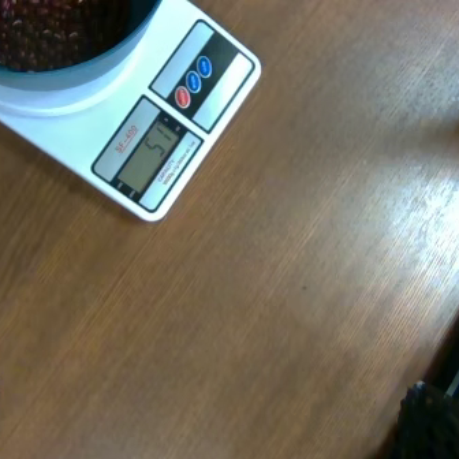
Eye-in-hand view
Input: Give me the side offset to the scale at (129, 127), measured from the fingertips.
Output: 5.2 centimetres to the left
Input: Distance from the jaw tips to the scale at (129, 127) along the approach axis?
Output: Approximately 25.3 centimetres
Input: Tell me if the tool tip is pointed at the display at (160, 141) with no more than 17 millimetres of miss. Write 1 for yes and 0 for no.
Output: 0
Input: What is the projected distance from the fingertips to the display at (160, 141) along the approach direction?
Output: Approximately 25.4 centimetres
